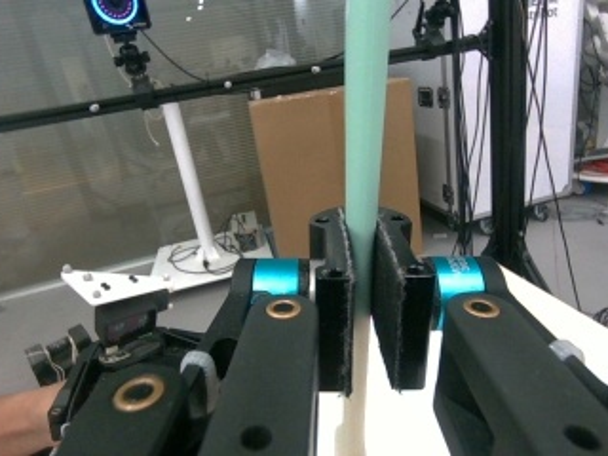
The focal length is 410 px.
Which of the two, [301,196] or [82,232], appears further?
[82,232]

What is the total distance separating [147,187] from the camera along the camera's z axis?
262.2 cm

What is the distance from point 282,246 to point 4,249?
5.759ft

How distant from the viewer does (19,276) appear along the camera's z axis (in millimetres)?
2595

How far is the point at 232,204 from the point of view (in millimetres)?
2821

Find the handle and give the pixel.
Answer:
[363,143]

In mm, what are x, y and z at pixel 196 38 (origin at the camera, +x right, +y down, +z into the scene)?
(-602, -1065, 2327)

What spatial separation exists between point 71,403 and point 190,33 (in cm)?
241.1

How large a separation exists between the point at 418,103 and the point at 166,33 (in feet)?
4.811

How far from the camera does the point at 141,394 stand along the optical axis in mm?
54

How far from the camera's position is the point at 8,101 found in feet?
7.355

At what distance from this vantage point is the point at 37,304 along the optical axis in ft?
8.359

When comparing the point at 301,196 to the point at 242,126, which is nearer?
the point at 301,196

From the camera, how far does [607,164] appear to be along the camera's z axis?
8.617 ft

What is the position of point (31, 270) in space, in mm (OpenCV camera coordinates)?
(-1700, 267, 2601)

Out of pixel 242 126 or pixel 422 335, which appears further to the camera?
pixel 242 126

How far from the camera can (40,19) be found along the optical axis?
7.077 ft

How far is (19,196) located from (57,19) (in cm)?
101.8
